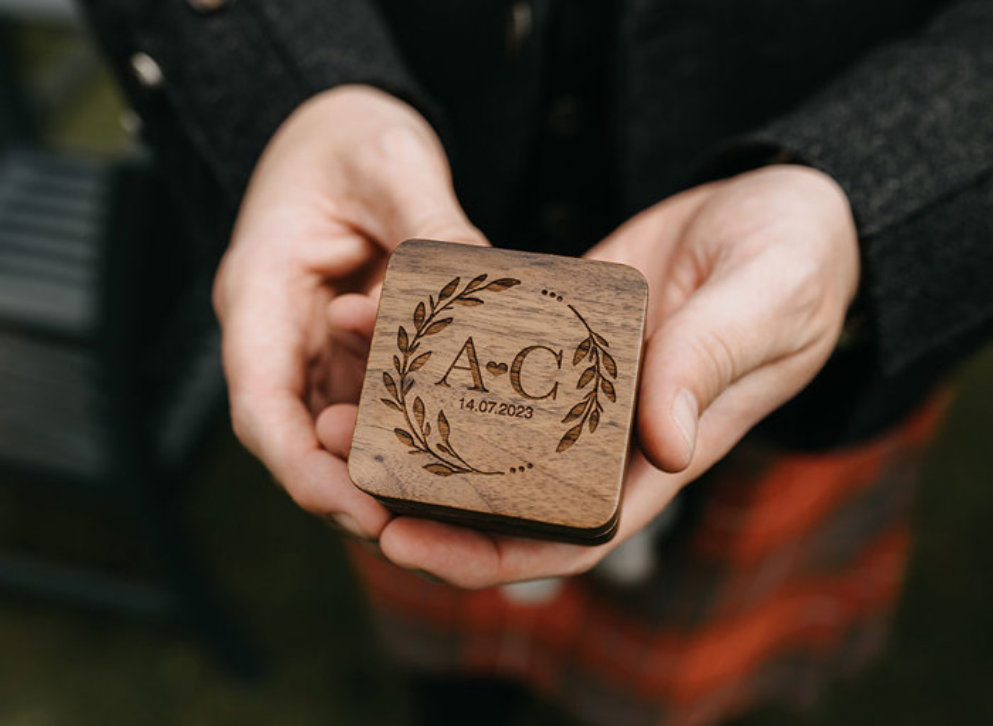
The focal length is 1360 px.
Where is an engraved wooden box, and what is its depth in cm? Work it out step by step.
Location: (502, 390)
Edge pixels: (491, 526), (514, 251)
Size in pixels = √((514 − 491)² + (526 − 251)²) = 276 px
Actual size ≈ 5.9 cm
Depth = focal length × actual size / size in pixels = 1360 × 5.9 / 276 = 29.1 cm
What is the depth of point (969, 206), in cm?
32.7
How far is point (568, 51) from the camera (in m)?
0.385
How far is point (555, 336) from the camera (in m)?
0.294
